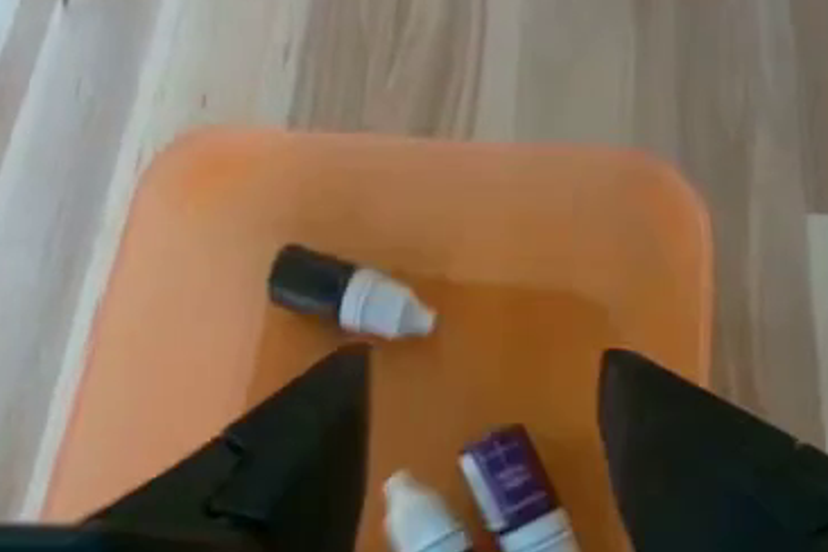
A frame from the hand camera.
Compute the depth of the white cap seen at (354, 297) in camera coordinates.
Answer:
Close to 20.7 cm.
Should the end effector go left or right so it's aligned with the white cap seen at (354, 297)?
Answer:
Left, that's it.
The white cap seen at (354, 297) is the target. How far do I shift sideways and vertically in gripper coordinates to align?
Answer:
The gripper should go 3.2 cm to the left and 2.6 cm down.
